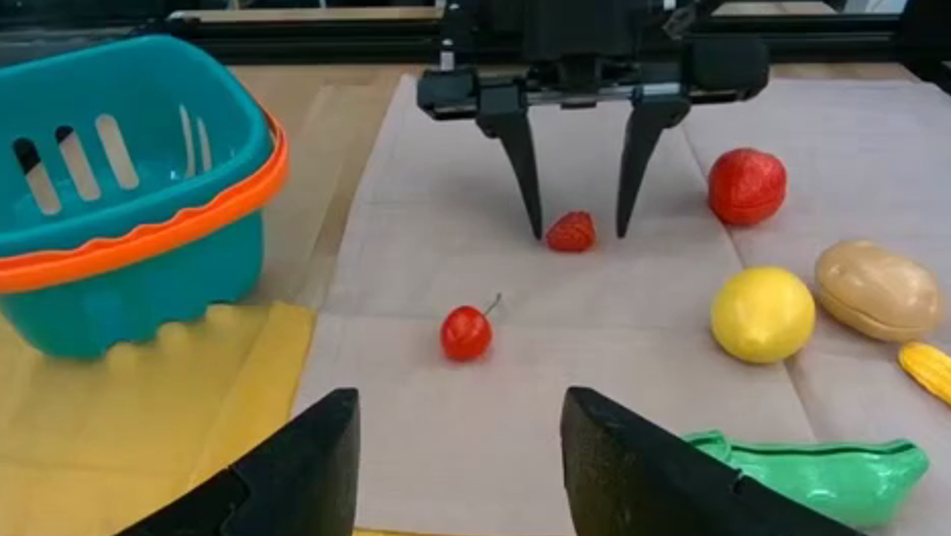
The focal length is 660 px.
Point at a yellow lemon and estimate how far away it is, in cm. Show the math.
Position in the image: (762, 312)
Edges: (762, 268), (762, 361)
Size in pixels = 361 - 268 = 93 px
Actual size ≈ 4.2 cm
Distance = focal length · actual size / size in pixels = 660 · 4.2 / 93 = 29.8 cm
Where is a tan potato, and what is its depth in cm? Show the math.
Position in the image: (878, 288)
Edges: (859, 331), (898, 253)
Size in pixels = √((898 - 859)² + (331 - 253)²) = 87 px
Actual size ≈ 4.1 cm
Distance = focal length · actual size / size in pixels = 660 · 4.1 / 87 = 31.1 cm
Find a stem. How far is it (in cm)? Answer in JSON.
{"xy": [495, 302], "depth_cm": 34.9}
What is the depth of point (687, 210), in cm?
40.8
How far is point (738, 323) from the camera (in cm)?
29.4
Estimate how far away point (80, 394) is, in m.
0.312
